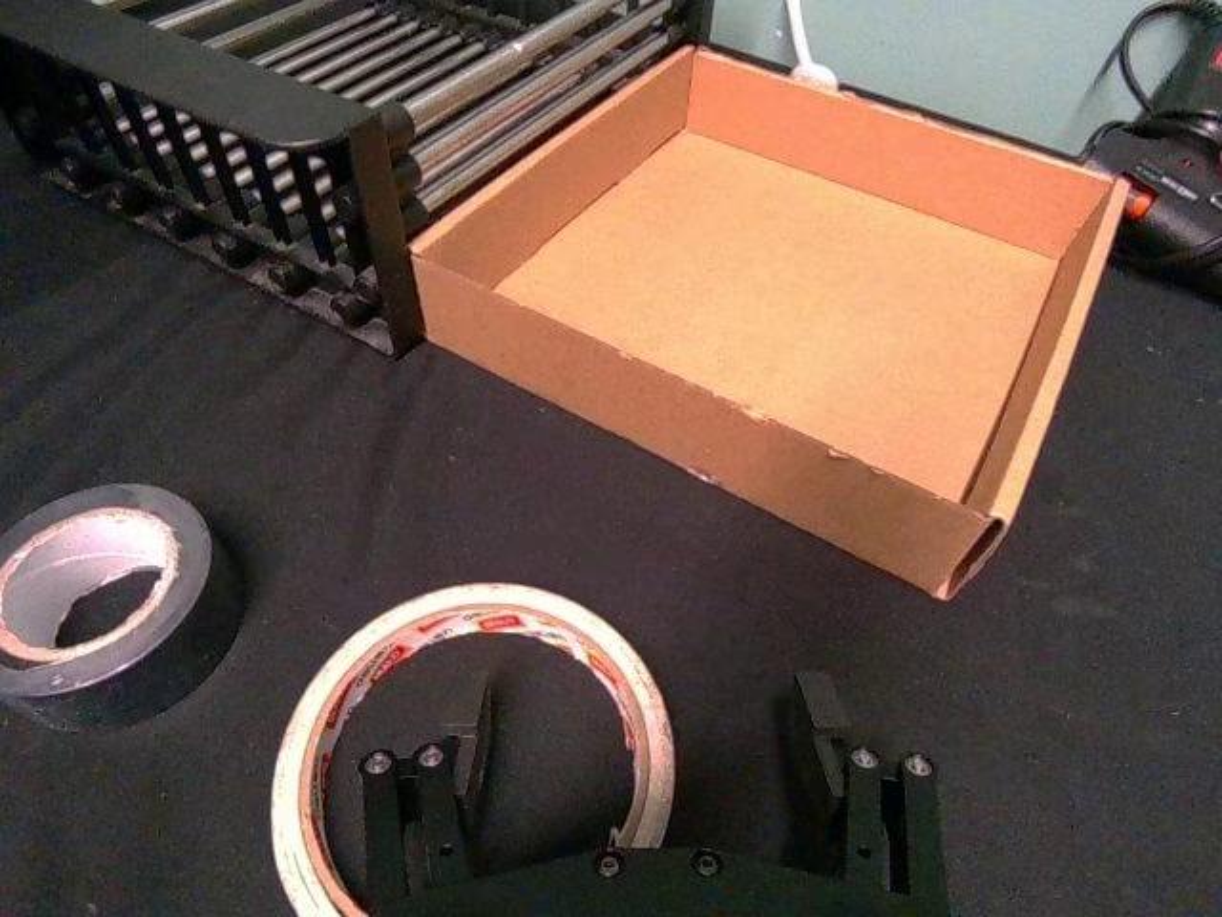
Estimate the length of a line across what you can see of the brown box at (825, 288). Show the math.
Real span ~ 20.1 cm
Endpoints: (542, 147), (1053, 402)
Apparent span = sqrt((1053 - 542)**2 + (402 - 147)**2) = 571 px
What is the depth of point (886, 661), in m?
0.204
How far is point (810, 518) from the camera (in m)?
0.225
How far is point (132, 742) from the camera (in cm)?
18.4
